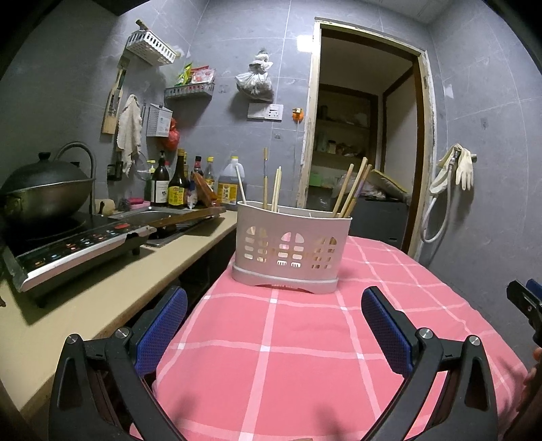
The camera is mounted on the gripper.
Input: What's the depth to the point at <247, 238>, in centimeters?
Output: 32.8 cm
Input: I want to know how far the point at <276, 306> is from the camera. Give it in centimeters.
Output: 28.4 cm
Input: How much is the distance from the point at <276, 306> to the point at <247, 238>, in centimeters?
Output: 11.4 cm
